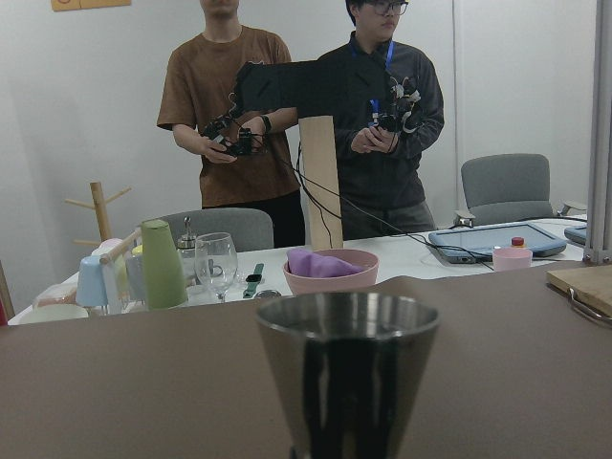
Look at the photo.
Operator: Which is at less depth: point x=553, y=281 or point x=501, y=205?
Options: point x=553, y=281 | point x=501, y=205
Robot: point x=553, y=281
Operator: please estimate depth for point x=96, y=300
Options: 84 cm | 167 cm
Robot: 84 cm
Operator: distance from camera to point x=459, y=179?
Options: 481 cm | 268 cm
Robot: 268 cm
Operator: In this picture, how far from the camera is point x=536, y=55?
Options: 258 cm | 464 cm | 80 cm | 143 cm
Robot: 258 cm
Operator: Which is further off, point x=448, y=18 or point x=173, y=97?
Options: point x=448, y=18 | point x=173, y=97
Robot: point x=448, y=18
